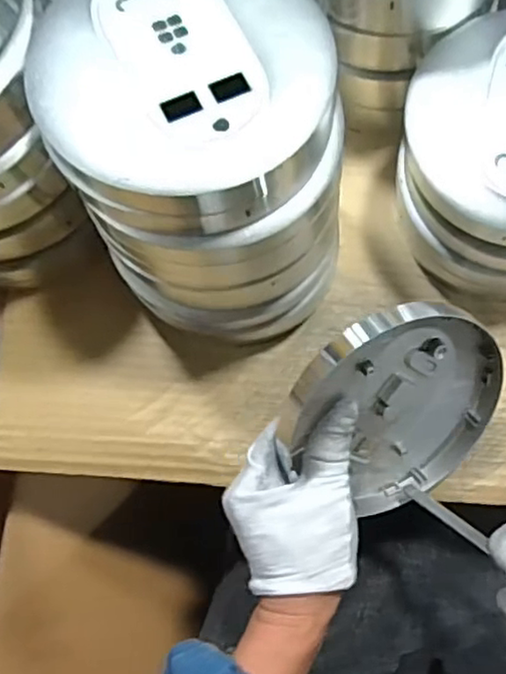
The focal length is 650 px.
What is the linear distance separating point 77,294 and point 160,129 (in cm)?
17.7

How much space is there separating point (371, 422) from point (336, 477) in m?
0.04

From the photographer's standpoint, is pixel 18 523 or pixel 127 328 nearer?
pixel 127 328

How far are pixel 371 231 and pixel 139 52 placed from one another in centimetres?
18.8

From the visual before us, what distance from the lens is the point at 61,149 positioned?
1.024 feet

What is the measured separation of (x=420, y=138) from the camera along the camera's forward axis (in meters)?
0.37

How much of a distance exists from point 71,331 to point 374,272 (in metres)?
0.20

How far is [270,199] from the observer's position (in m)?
0.33

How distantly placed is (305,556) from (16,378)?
0.752 ft

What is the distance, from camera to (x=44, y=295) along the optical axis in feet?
1.49

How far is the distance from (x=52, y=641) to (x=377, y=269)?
1.239 feet

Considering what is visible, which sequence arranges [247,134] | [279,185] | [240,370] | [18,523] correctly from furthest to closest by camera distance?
[18,523] > [240,370] > [279,185] > [247,134]

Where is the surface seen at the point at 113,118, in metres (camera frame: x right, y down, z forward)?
(-0.056, -0.089, 0.307)

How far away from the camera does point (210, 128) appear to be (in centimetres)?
30.1

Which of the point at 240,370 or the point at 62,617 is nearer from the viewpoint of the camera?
the point at 240,370

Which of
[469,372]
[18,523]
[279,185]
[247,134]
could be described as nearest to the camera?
[247,134]

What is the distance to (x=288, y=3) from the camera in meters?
0.32

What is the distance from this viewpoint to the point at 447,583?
1.452ft

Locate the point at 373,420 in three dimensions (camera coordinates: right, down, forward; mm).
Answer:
(71, 49, 370)

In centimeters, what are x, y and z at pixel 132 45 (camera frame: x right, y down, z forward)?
(-4.9, -12.4, 32.1)

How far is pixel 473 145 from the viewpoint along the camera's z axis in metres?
0.35

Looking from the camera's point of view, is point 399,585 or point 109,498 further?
point 109,498

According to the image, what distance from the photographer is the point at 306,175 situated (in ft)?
1.09
